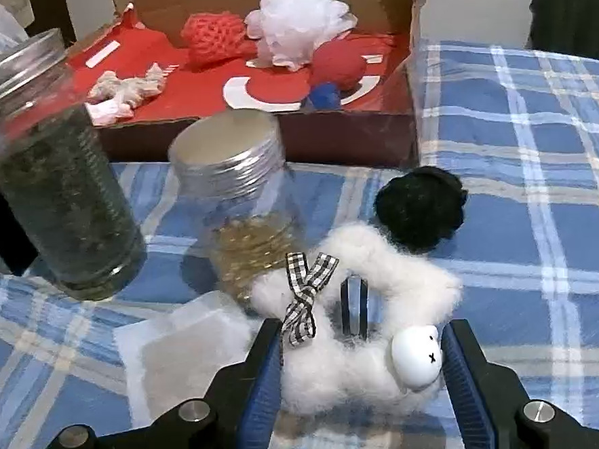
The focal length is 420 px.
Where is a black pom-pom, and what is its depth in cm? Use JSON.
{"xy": [421, 207], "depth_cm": 18.2}
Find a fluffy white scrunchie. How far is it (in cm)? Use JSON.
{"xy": [360, 327], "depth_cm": 11.4}
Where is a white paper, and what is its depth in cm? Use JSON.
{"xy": [177, 341], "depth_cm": 15.6}
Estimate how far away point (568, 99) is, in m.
0.310
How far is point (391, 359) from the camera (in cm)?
10.3
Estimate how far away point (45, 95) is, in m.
0.124
